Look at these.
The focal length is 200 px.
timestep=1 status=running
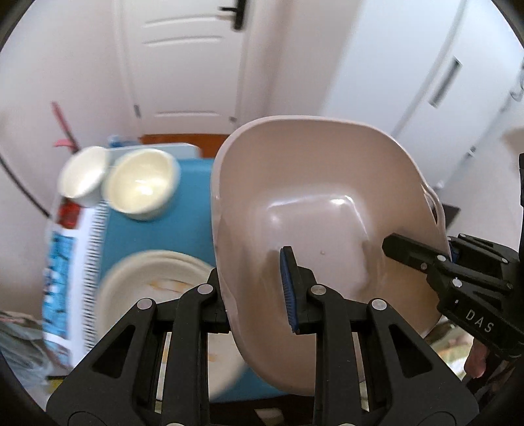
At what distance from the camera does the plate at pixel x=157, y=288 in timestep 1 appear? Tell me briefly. 24.4 cm.
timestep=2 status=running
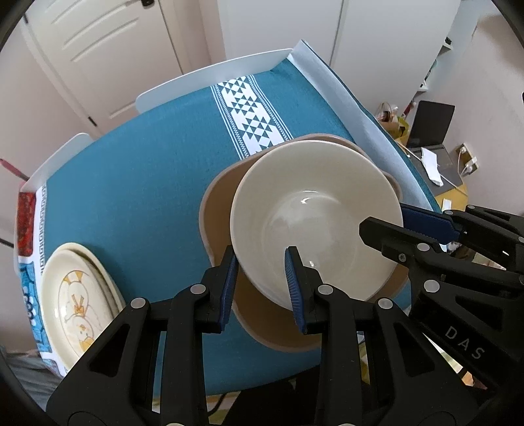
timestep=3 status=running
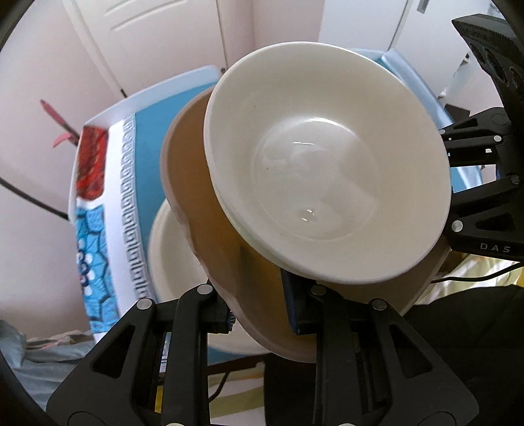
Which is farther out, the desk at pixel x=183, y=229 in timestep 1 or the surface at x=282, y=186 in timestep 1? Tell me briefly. Looks like the desk at pixel x=183, y=229 in timestep 1.
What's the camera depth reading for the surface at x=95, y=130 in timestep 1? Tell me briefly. Looks like 86.2 cm.
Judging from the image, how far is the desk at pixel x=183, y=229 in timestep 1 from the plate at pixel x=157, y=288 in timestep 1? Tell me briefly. About 10.5 cm.
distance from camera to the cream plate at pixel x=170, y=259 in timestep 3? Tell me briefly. Looks like 20.1 cm.
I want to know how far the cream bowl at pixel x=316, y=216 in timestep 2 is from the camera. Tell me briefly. I'd estimate 15.4 cm.
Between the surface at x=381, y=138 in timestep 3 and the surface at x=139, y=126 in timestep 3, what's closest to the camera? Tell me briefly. That would be the surface at x=381, y=138 in timestep 3.
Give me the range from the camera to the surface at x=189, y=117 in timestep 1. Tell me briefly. Maybe 136.2 cm.
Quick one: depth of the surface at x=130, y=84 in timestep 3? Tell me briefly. About 104.0 cm.
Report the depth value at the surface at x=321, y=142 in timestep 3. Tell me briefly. 12.6 cm.
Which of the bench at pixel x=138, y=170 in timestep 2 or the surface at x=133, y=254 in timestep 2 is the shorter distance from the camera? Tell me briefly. The surface at x=133, y=254 in timestep 2 is closest.
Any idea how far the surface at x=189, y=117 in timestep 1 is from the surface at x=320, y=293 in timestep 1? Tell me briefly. 157.6 cm
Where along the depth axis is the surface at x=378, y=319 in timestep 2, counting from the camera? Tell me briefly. Its depth is about 5.7 cm.
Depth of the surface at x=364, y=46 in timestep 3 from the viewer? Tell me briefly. Looks like 41.7 cm.
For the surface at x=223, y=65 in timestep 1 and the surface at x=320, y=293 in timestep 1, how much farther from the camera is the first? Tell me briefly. 96.5 cm farther.
